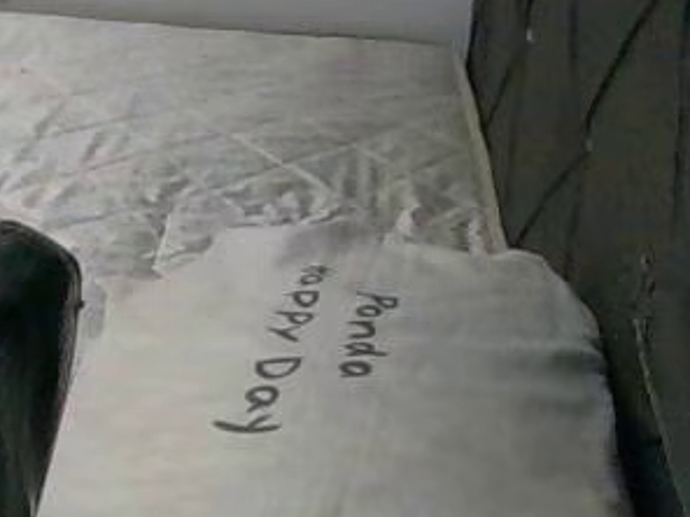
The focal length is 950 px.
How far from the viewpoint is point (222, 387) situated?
451 millimetres

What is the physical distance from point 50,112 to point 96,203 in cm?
22.4

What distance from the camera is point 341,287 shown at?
53.6 centimetres

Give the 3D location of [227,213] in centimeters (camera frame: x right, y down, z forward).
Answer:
(-11.4, -4.4, 90.5)

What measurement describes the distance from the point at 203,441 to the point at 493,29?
80.2 cm

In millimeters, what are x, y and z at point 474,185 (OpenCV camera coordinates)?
(132, -76, 990)

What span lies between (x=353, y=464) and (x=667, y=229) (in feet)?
0.66

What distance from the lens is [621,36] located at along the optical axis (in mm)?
594

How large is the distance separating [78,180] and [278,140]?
229mm

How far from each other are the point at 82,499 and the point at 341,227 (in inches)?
10.95

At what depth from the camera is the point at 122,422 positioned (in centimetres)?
43.9

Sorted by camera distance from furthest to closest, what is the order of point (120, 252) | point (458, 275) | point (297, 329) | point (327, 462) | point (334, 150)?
point (334, 150) > point (120, 252) > point (458, 275) > point (297, 329) > point (327, 462)

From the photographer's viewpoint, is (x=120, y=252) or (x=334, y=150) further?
(x=334, y=150)

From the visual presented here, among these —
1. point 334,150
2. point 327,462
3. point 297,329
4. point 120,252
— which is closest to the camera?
point 327,462

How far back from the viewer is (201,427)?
1.401ft

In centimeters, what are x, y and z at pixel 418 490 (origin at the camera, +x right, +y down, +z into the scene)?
(3.0, 9.5, 39.5)

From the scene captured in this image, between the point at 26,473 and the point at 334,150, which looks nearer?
the point at 26,473

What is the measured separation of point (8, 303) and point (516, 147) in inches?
32.89

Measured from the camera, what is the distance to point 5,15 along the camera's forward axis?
1.32 metres

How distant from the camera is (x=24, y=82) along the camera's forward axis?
1130mm

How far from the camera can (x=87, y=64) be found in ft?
3.92

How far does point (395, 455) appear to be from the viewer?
41.0 cm

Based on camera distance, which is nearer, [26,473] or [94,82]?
[26,473]
